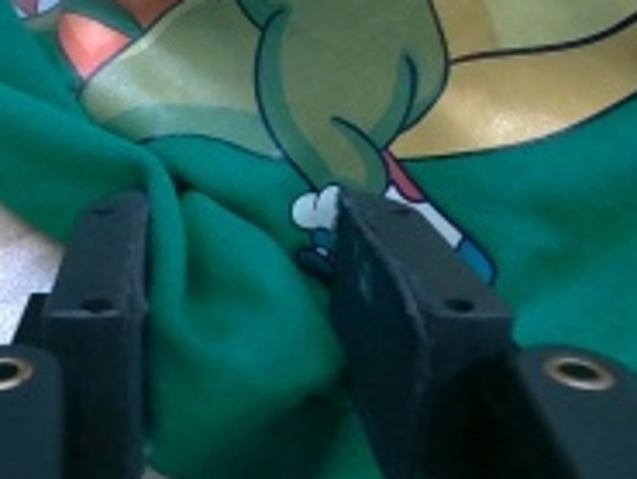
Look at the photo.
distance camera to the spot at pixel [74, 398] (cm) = 7
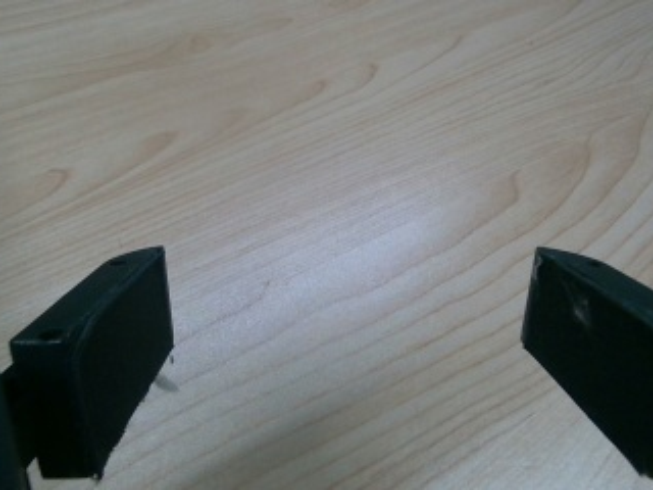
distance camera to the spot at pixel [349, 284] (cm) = 17
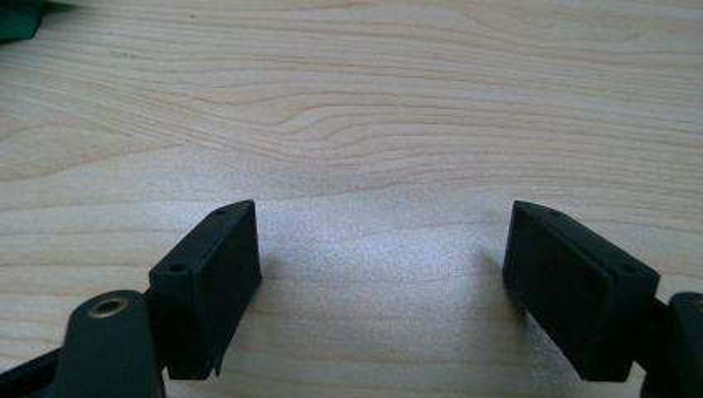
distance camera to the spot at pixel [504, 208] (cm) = 11
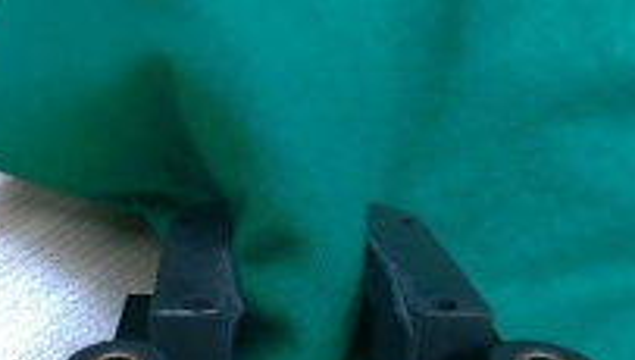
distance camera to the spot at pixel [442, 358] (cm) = 8
